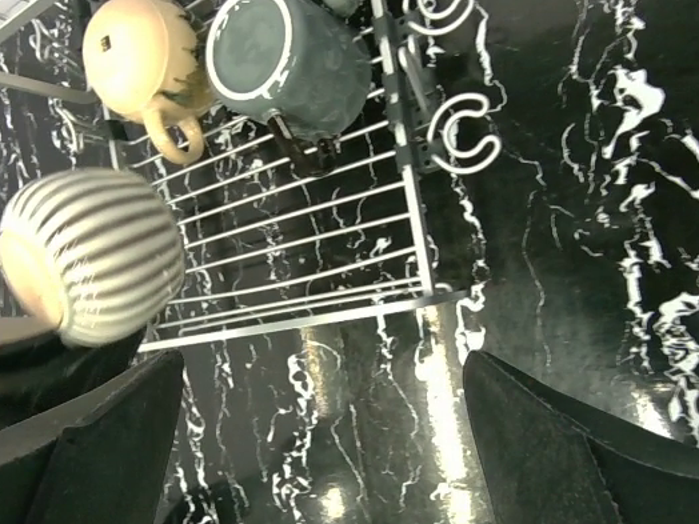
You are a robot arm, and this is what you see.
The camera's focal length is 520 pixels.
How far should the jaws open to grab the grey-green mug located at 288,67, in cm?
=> 11.5 centimeters
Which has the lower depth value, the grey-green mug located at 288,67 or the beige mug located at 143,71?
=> The grey-green mug
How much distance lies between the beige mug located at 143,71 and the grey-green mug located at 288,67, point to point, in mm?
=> 145 millimeters
